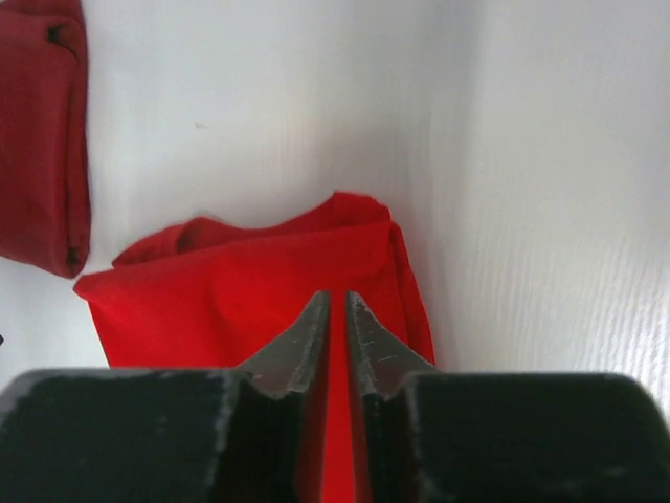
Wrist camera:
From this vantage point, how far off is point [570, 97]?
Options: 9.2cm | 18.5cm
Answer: 18.5cm
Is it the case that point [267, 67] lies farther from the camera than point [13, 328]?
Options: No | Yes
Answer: No
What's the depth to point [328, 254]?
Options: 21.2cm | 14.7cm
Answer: 21.2cm
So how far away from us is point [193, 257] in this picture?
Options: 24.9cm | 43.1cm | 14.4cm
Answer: 24.9cm
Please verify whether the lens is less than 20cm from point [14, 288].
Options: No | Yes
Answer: No
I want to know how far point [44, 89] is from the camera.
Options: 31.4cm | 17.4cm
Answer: 31.4cm
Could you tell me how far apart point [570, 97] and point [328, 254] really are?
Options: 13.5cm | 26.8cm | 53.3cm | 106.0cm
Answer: 13.5cm
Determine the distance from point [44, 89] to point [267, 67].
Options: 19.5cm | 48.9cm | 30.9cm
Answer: 19.5cm
